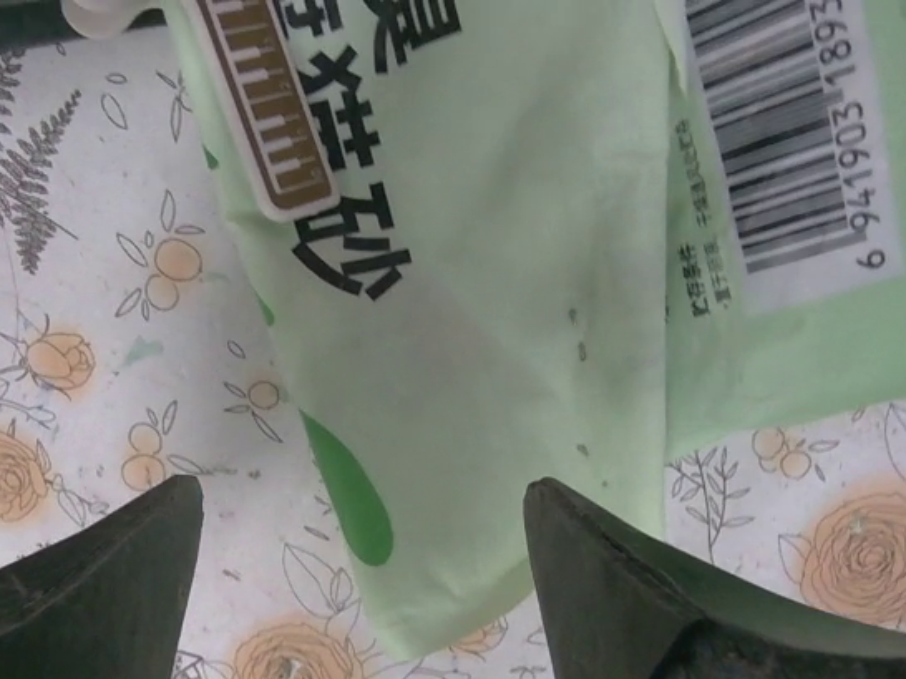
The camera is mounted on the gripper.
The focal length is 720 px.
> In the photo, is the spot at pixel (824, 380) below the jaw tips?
no
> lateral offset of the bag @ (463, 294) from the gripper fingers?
2.3 cm to the right
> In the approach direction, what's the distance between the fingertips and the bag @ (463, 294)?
4.1 cm
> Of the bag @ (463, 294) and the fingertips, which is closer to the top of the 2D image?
the bag @ (463, 294)
